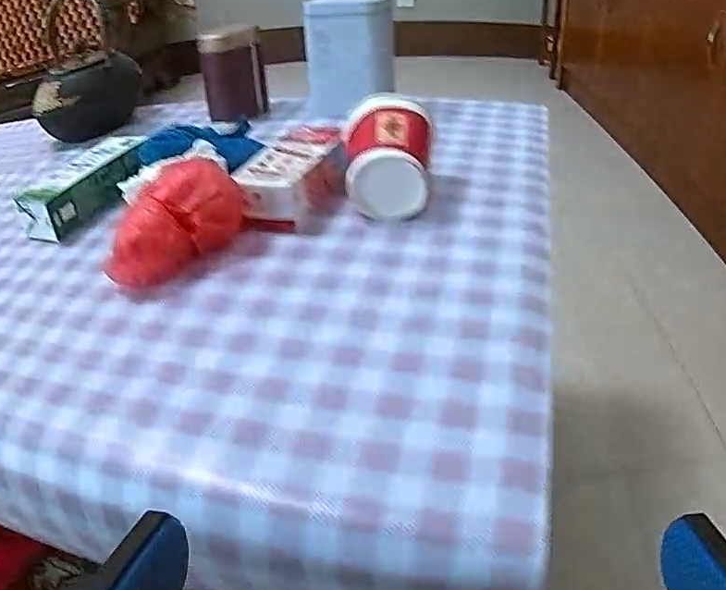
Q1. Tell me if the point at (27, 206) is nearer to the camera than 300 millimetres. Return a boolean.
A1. false

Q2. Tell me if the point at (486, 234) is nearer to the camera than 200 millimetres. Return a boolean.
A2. false

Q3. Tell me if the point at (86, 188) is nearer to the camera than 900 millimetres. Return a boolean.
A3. true

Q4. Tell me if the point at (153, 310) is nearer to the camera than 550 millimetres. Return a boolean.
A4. true

